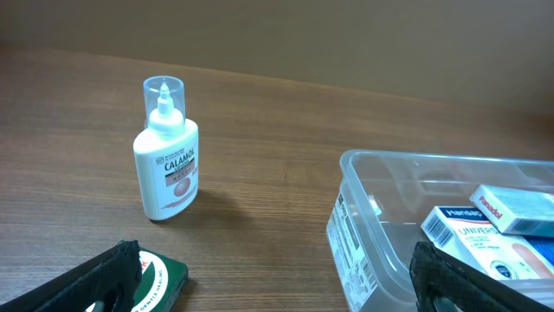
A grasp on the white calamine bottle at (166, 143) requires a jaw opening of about six centimetres.
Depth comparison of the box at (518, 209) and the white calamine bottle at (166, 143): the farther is the box.
